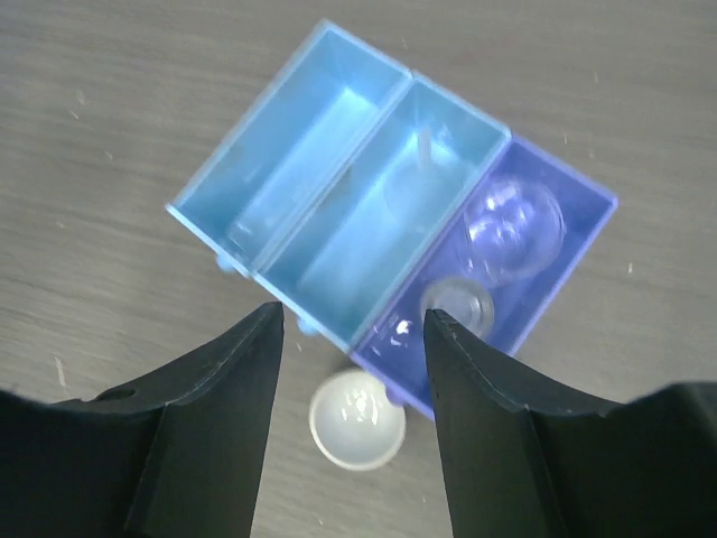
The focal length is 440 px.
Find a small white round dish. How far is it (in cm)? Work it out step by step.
Position in the image: (356, 426)
Endpoints: (323, 382), (387, 460)
Size in pixels = √((387 - 323)² + (460 - 382)²) = 101 px
True size ≈ 6.7 cm
Depth = focal length × true size / size in pixels = 440 × 6.7 / 101 = 29.2 cm
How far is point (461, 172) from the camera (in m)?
0.338
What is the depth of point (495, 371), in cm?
9.0
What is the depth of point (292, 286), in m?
0.328
